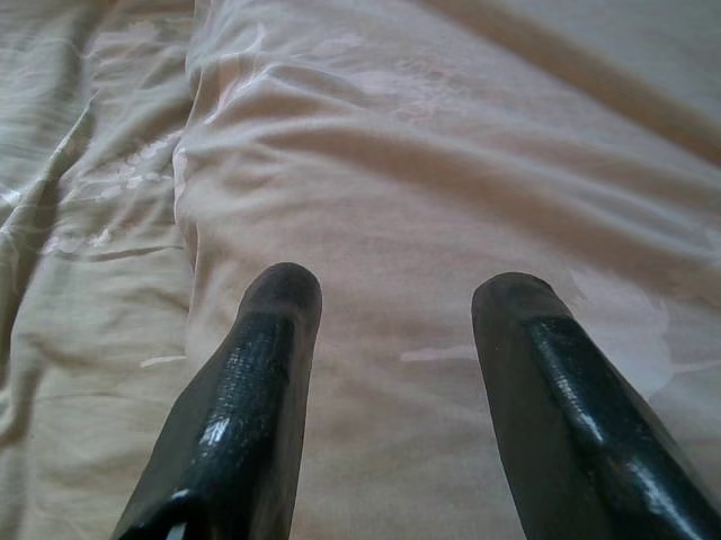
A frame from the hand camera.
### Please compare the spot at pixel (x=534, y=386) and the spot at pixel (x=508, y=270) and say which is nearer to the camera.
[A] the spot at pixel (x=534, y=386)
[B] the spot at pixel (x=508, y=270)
A

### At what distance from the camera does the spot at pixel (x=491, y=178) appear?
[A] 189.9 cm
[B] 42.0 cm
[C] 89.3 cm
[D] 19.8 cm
D

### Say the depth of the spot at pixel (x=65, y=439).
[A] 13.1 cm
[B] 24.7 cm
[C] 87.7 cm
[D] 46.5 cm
B

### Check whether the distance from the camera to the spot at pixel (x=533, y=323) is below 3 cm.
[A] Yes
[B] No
B

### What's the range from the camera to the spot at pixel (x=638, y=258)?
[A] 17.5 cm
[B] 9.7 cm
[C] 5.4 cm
A

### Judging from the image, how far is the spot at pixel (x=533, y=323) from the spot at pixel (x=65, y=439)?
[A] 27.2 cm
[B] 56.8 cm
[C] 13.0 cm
A

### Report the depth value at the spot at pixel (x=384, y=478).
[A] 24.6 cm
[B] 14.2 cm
B

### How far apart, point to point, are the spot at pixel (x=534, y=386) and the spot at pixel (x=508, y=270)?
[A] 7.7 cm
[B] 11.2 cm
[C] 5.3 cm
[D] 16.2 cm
B

